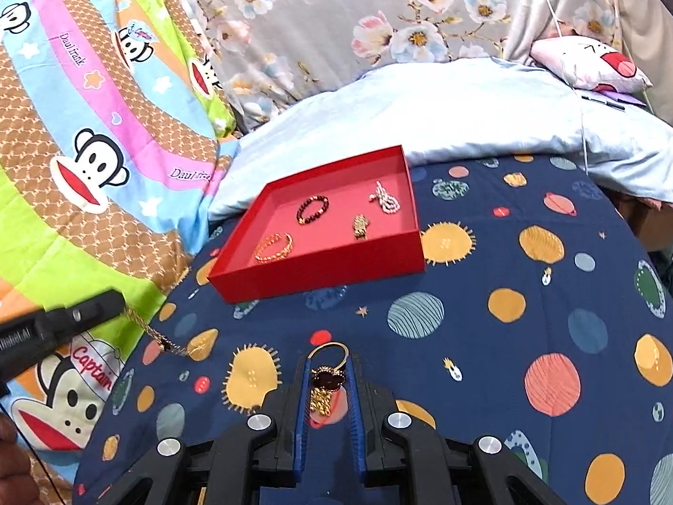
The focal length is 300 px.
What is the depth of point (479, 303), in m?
0.229
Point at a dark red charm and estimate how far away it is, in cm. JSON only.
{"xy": [327, 377], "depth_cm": 12.9}
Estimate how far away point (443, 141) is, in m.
0.398
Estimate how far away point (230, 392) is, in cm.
26.1
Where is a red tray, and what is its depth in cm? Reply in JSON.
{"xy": [317, 274], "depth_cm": 29.7}
